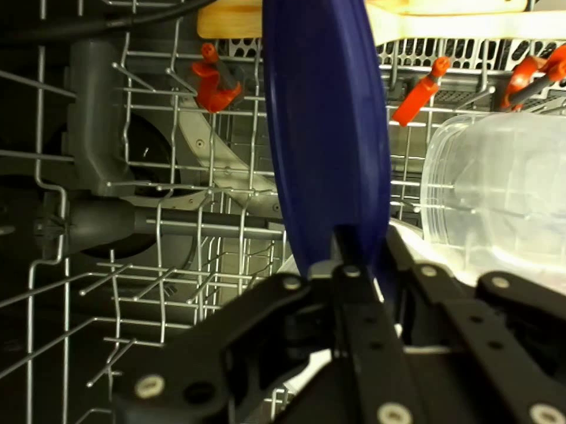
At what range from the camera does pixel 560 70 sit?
298 mm

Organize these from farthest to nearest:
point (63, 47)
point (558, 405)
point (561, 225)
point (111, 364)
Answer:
point (111, 364)
point (63, 47)
point (561, 225)
point (558, 405)

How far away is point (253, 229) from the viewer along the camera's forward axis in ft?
1.329

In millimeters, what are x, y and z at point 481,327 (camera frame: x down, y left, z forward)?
(26, -44, 95)

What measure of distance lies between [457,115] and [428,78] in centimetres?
10.1

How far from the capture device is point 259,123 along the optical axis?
43.2 cm

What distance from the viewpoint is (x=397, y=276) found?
0.135 metres

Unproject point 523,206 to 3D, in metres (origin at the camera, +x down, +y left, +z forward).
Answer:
(-0.004, -0.192, 0.342)

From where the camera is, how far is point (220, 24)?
0.401 m

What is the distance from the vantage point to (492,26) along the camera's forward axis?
1.242 feet

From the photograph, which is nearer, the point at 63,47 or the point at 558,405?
the point at 558,405

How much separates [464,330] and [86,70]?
0.397 metres

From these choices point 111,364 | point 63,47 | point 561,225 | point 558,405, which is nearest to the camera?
point 558,405

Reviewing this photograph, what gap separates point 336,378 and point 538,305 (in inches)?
2.42

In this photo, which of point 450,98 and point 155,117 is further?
point 155,117

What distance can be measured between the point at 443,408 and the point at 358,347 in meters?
0.019

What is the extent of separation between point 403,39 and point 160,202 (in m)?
0.274

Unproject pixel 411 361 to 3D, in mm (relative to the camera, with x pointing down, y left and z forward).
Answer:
(32, -28, 92)

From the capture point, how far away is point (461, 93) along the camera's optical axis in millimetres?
401

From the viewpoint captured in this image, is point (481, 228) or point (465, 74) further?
point (465, 74)

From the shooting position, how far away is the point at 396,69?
0.392 m

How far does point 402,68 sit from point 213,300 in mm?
293

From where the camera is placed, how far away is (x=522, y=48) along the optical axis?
38.7 centimetres
